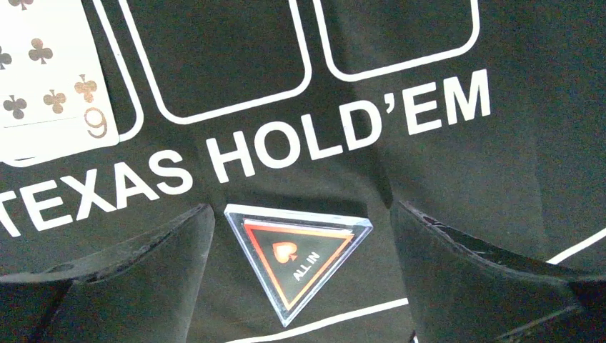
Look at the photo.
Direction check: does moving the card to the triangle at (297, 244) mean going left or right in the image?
right

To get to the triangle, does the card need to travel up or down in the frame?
down

